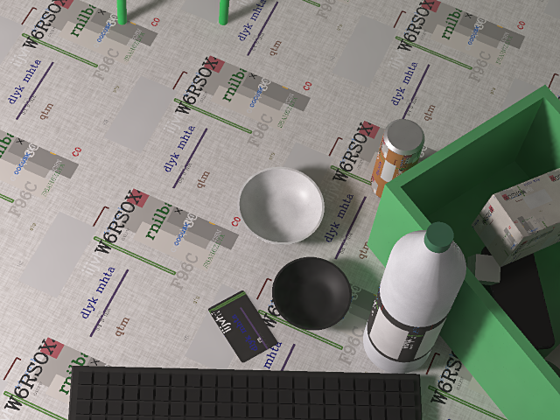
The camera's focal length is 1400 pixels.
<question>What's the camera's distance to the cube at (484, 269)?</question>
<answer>About 5.7 feet</answer>
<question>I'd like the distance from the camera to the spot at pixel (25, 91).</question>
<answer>About 6.3 feet</answer>
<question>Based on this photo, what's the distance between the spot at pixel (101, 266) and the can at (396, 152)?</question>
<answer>About 1.3 feet</answer>
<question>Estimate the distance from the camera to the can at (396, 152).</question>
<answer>About 5.8 feet</answer>
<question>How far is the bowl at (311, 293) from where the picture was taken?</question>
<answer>About 5.9 feet</answer>
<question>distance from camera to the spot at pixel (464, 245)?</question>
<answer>About 6.1 feet</answer>
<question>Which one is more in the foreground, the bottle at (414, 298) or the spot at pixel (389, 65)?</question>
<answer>The bottle at (414, 298)</answer>
